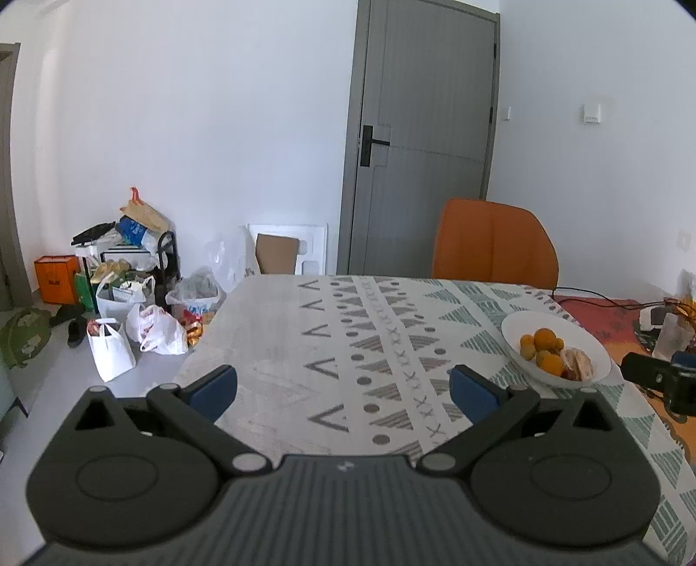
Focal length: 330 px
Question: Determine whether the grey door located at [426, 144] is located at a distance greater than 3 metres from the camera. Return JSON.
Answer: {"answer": false}

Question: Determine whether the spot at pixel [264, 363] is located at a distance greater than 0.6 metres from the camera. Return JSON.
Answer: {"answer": false}

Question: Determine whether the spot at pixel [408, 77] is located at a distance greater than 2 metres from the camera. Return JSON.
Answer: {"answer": false}

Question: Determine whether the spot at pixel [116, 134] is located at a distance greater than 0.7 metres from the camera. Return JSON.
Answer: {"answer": true}

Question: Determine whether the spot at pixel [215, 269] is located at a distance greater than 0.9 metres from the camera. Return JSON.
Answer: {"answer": true}

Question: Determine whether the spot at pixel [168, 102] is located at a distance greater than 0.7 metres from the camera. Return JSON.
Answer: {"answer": true}

